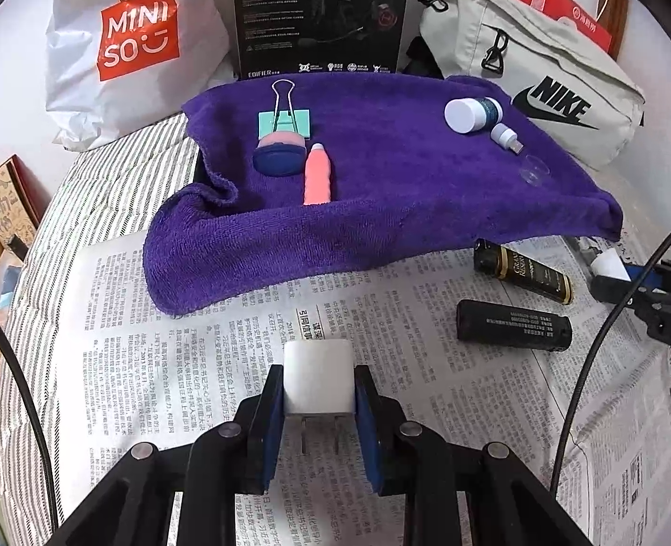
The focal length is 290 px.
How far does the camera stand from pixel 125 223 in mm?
174

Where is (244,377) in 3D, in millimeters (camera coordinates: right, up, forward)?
(-40, -46, 119)

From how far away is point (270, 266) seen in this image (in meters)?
0.139

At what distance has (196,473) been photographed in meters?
0.050

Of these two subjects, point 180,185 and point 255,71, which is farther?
point 255,71

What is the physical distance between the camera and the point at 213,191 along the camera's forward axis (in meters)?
0.143

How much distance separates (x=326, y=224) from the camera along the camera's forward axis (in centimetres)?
13.2

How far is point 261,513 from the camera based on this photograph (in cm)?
8.4

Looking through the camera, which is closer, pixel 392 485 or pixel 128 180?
pixel 392 485

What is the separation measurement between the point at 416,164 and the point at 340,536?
23.5 cm

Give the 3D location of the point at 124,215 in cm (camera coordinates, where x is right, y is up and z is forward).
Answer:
(-16.0, 4.9, 17.9)

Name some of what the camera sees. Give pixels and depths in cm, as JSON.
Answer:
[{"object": "green binder clip", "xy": [285, 120], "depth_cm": 21.3}, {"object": "newspaper", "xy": [227, 350], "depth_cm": 12.6}, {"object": "blue-pink round case", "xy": [278, 156], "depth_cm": 18.0}, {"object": "blue-white bottle", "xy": [473, 112], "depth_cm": 22.8}, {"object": "small white bottle", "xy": [505, 138], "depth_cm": 23.7}, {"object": "pink tube", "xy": [317, 175], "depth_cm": 17.5}]

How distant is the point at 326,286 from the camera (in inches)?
5.88

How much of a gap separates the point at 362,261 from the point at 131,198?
0.190m

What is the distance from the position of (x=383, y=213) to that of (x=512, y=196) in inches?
3.48

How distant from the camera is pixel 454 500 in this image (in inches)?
1.79

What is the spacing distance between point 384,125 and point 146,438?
289 millimetres

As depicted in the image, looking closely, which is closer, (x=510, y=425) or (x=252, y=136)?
(x=510, y=425)
